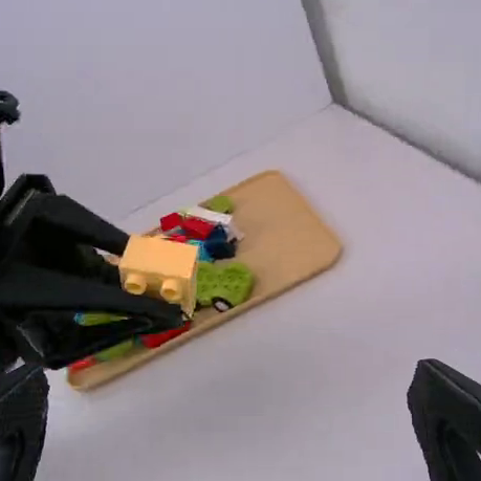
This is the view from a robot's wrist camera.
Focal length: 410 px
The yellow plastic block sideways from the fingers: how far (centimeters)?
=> left by 3.2
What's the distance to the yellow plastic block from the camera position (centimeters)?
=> 18.1
